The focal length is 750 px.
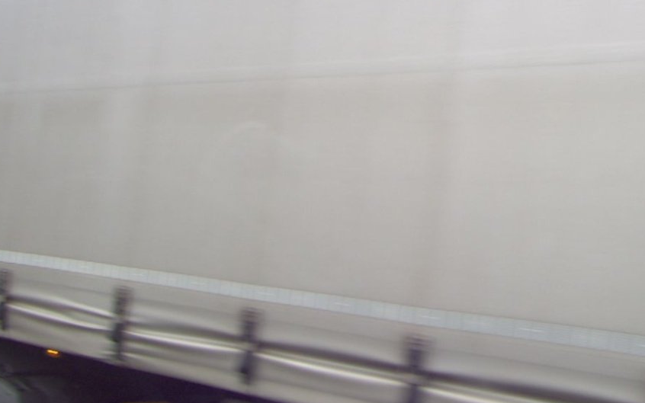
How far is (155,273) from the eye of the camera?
9.12ft

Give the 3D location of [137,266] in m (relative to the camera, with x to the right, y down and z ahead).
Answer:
(-0.67, 0.24, 2.83)

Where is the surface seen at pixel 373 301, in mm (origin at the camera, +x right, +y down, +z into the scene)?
(155, 290, 2240)

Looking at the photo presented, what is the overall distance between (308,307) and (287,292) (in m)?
0.08

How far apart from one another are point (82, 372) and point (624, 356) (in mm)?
2599

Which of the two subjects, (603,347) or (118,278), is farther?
(118,278)

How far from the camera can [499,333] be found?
6.39 ft

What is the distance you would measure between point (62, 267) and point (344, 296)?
4.62 feet

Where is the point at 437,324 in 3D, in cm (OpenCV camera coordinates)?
(32, 33, 206)

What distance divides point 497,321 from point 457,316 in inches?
4.7

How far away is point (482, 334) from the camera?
6.52 ft

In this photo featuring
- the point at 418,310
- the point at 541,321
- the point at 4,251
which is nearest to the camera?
the point at 541,321

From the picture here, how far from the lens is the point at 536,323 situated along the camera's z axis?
1.92 meters

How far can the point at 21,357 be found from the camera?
3.54m

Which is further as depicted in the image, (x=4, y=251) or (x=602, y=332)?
(x=4, y=251)

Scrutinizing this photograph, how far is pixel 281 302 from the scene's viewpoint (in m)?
2.39

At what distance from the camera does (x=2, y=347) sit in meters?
3.63

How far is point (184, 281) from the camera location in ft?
8.87

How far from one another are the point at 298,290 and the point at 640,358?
107 centimetres

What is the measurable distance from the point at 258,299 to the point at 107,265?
0.78 m

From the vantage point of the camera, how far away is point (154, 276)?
2776 millimetres

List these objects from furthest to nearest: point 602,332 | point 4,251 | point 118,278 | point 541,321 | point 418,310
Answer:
point 4,251, point 118,278, point 418,310, point 541,321, point 602,332
